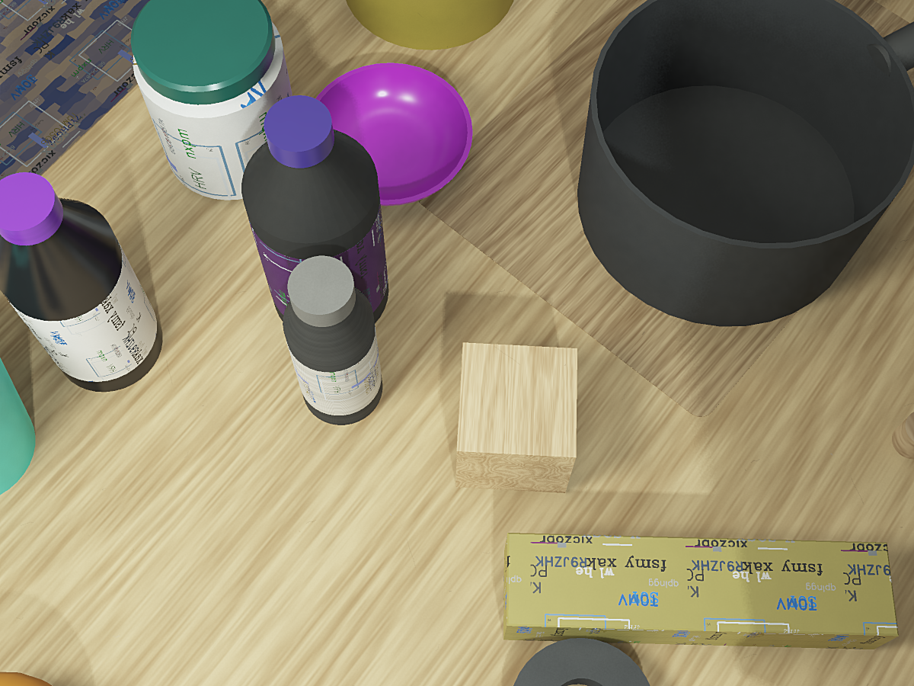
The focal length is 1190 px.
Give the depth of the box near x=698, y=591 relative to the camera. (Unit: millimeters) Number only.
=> 567
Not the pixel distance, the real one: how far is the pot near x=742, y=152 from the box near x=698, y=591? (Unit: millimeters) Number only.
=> 278
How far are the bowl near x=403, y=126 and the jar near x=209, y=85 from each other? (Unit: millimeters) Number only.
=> 147
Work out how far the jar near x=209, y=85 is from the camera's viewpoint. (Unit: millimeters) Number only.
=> 601
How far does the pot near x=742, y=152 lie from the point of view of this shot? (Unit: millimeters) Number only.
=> 709
